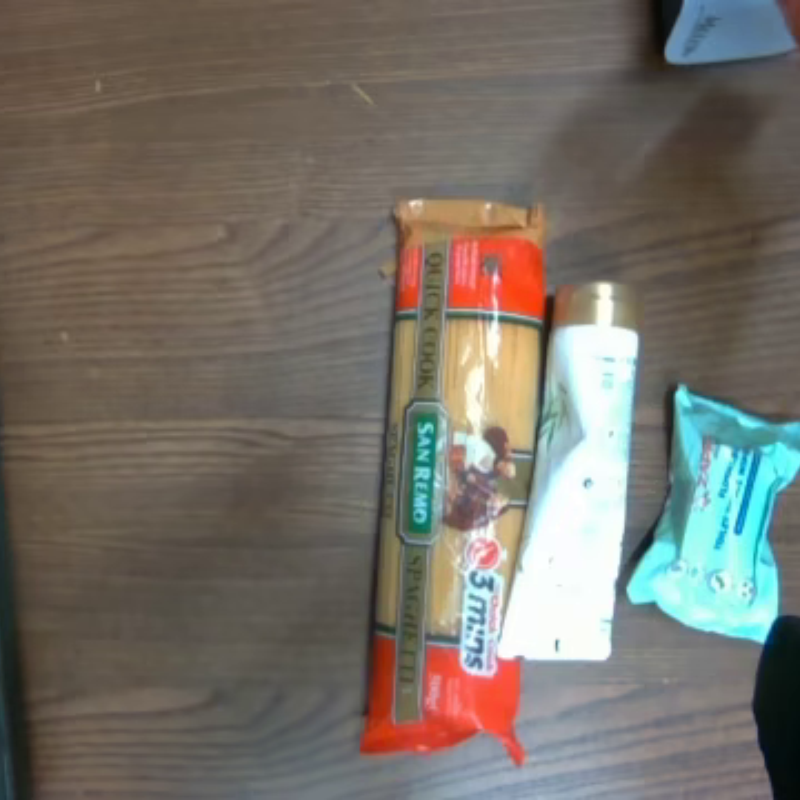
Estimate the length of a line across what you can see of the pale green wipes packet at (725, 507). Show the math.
Real span ≈ 12.5 cm
Edge pixels: (695, 628), (748, 415)
Apparent span = sqrt((748 - 695)^2 + (628 - 415)^2) = 219 px
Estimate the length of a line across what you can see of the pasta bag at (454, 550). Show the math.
Real span ≈ 31.1 cm
Edge pixels: (443, 747), (475, 202)
Apparent span = sqrt((475 - 443)^2 + (747 - 202)^2) = 546 px
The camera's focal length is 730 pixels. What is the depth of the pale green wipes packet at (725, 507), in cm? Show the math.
Distance from the camera = focal length * real span / apparent span = 730 * 12.5 / 219 = 41.7 cm
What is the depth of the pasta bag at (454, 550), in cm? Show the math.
Distance from the camera = focal length * real span / apparent span = 730 * 31.1 / 546 = 41.6 cm
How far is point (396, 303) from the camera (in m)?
0.43
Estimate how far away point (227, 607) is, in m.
0.44
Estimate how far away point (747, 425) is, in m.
0.41
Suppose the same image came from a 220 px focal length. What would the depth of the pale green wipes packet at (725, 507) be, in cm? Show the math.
Distance from the camera = focal length * real span / apparent span = 220 * 12.5 / 219 = 12.6 cm
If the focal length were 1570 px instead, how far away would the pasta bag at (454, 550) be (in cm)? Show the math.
Distance from the camera = focal length * real span / apparent span = 1570 * 31.1 / 546 = 89.4 cm
